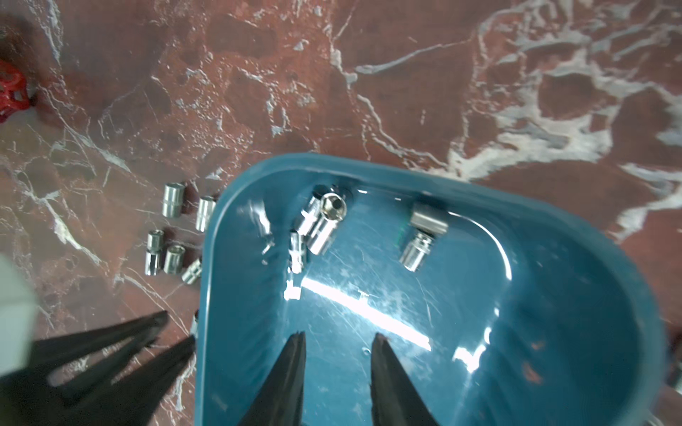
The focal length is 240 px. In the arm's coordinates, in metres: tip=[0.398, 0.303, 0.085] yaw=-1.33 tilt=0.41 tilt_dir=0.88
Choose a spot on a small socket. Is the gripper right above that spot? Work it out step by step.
Small socket: pixel (176, 250)
Where the gripper would land: (362, 277)
Offset right in the picture ≈ -0.153 m
Offset up in the picture ≈ 0.005 m
Picture right, in the arm's axes = (cos(yaw), sin(yaw)) = (cos(-1.33), sin(-1.33)) = (0.238, -0.971)
Picture up, in the arm's axes = (-sin(yaw), cos(yaw)) = (0.971, 0.238)
Move = offset right × picture right + offset up × picture up = -0.153 × (0.238, -0.971) + 0.005 × (0.971, 0.238) = (-0.032, 0.150) m
New position = tip + move = (0.398, 0.303) + (-0.032, 0.150) = (0.366, 0.453) m
Length of the move = √((-0.032)² + 0.150²) = 0.153 m
Lined up (within 0.02 m)? 0.153 ≥ 0.02, so no
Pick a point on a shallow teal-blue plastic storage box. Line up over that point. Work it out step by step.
Shallow teal-blue plastic storage box: pixel (522, 327)
Where the gripper would land: (362, 277)
Offset right in the picture ≈ 0.085 m
Offset up in the picture ≈ -0.010 m
Picture right, in the arm's axes = (cos(yaw), sin(yaw)) = (cos(-1.33), sin(-1.33)) = (0.238, -0.971)
Picture up, in the arm's axes = (-sin(yaw), cos(yaw)) = (0.971, 0.238)
Move = offset right × picture right + offset up × picture up = 0.085 × (0.238, -0.971) + (-0.010) × (0.971, 0.238) = (0.011, -0.085) m
New position = tip + move = (0.398, 0.303) + (0.011, -0.085) = (0.409, 0.218) m
Length of the move = √(0.011² + (-0.085)²) = 0.086 m
Lined up before moving (within 0.02 m)? 0.086 ≥ 0.02, so no
